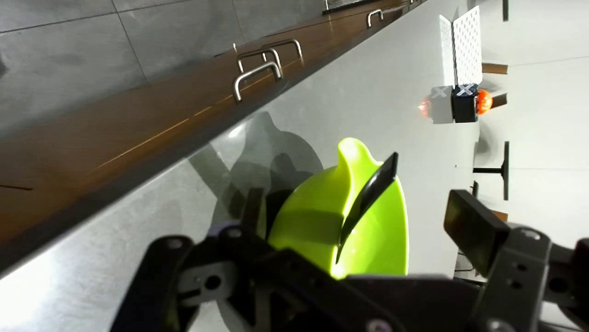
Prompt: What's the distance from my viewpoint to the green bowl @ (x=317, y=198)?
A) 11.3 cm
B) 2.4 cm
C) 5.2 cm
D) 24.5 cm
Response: D)

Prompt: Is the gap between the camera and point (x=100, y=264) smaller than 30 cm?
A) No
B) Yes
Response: B)

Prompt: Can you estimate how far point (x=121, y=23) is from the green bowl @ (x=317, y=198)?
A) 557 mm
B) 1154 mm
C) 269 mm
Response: B)

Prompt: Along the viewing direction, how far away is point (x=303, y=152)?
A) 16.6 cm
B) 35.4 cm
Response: B)

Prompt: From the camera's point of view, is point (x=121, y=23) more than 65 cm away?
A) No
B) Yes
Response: B)

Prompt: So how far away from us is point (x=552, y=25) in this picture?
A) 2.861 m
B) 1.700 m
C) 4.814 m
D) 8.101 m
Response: A)

